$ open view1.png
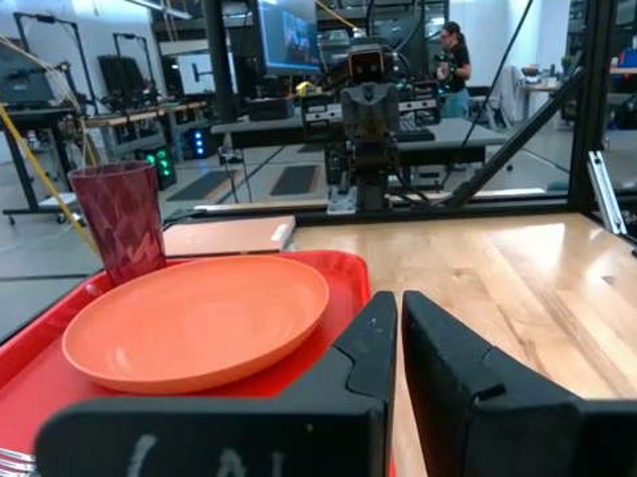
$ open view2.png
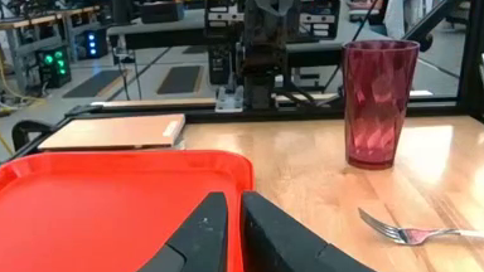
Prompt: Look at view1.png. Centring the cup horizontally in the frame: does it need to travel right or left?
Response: right

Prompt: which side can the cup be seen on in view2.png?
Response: right

